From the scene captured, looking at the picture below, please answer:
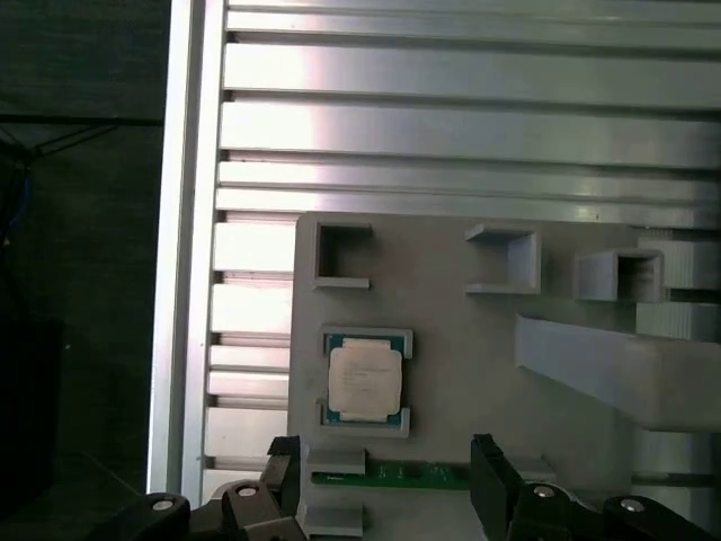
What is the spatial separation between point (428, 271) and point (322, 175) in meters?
0.092

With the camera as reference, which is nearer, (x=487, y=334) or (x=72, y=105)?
(x=487, y=334)

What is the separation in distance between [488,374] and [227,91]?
9.84 inches

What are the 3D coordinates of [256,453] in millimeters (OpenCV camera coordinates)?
(-65, 114, 286)

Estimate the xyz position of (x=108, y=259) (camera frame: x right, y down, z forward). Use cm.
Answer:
(-64.8, -4.0, 115.3)

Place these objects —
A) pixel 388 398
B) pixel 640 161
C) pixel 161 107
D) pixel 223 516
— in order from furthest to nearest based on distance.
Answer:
pixel 161 107 > pixel 640 161 > pixel 388 398 > pixel 223 516

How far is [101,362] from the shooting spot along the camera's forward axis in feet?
3.737

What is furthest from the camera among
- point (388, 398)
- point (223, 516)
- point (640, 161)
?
point (640, 161)

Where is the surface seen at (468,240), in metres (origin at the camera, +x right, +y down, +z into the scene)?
(0.069, -0.022, 0.280)

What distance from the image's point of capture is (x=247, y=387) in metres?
0.287

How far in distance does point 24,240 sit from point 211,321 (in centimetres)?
116.9

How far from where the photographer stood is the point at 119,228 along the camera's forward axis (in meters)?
1.157

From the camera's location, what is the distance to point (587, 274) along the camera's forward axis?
0.268m

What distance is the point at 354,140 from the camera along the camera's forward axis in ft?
0.956

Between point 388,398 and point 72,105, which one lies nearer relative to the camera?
point 388,398

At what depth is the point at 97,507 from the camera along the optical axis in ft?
3.716

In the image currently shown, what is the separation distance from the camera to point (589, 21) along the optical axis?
293 mm

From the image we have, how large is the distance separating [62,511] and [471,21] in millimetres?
1411

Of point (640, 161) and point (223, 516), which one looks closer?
point (223, 516)

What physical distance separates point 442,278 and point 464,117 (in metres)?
0.107

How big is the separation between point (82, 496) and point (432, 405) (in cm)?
123.6

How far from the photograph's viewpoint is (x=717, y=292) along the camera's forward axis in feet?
0.944

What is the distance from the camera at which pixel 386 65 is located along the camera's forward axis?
0.961 ft
